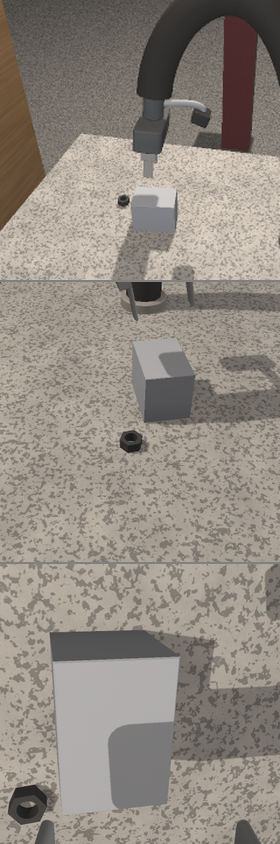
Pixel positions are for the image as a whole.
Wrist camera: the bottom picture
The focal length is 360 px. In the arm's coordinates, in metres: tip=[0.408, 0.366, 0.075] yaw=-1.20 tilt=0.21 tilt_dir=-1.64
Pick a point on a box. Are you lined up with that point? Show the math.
Box: pixel (113, 718)
Spot straight below the gripper: (111, 748)
Offset right in the picture ≈ 0.001 m
Offset up in the picture ≈ 0.018 m
Picture right, in the arm's axes = (cos(yaw), sin(yaw)) = (cos(-1.20), sin(-1.20)) = (0.362, -0.932)
Picture up, in the arm's axes = (-sin(yaw), cos(yaw)) = (0.932, 0.362)
Move = offset right × picture right + offset up × picture up = 0.001 × (0.362, -0.932) + 0.018 × (0.932, 0.362) = (0.017, 0.006) m
Goal = tip + move = (0.408, 0.366) + (0.017, 0.006) = (0.425, 0.372) m
Distance to move = √(0.017² + 0.006²) = 0.018 m
Lined up (within 0.02 m)? 0.018 < 0.02, so yes
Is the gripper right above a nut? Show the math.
Nut: pixel (27, 812)
Spot straight below the gripper: (111, 748)
Offset right in the picture ≈ -0.056 m
Offset up in the picture ≈ -0.089 m
Picture right, in the arm's axes = (cos(yaw), sin(yaw)) = (cos(-1.20), sin(-1.20)) = (0.362, -0.932)
Picture up, in the arm's axes = (-sin(yaw), cos(yaw)) = (0.932, 0.362)
Move = offset right × picture right + offset up × picture up = -0.056 × (0.362, -0.932) + (-0.089) × (0.932, 0.362) = (-0.103, 0.020) m
Goal = tip + move = (0.408, 0.366) + (-0.103, 0.020) = (0.305, 0.386) m
Distance to move = √((-0.103)² + 0.020²) = 0.105 m
Lined up (within 0.02 m)? 0.105 ≥ 0.02, so no
